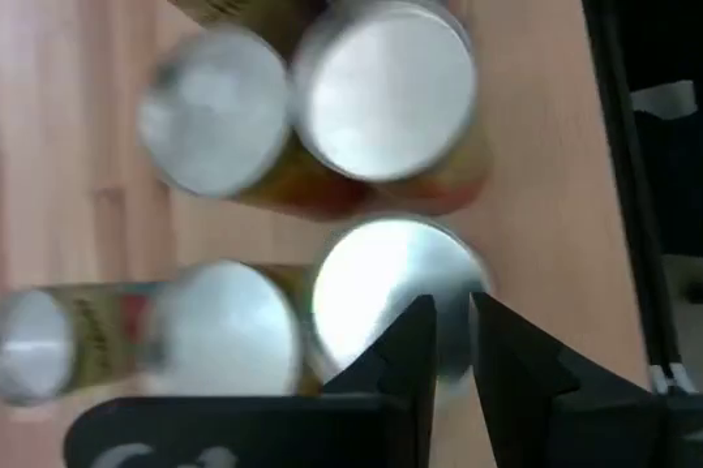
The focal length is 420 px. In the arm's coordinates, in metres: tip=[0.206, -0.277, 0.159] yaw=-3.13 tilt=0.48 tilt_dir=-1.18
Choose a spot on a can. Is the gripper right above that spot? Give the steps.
Can: at (228, 154)
Where the gripper would land: (457, 307)
Error right in the picture ≈ -0.082 m
Error up in the picture ≈ 0.054 m
Picture right, in the arm's axes = (cos(yaw), sin(yaw)) = (cos(-3.13), sin(-3.13)) = (-1.000, -0.012)
Picture up, in the arm's axes = (-sin(yaw), cos(yaw)) = (0.012, -1.000)
Move = error right × picture right + error up × picture up = -0.082 × (-1.000, -0.012) + 0.054 × (0.012, -1.000) = (0.083, -0.053) m
Target = tip + move = (0.206, -0.277) + (0.083, -0.053) = (0.289, -0.330) m
Length of the move = √(0.083² + (-0.053)²) = 0.098 m
Lined up (within 0.02 m)? 0.098 ≥ 0.02, so no
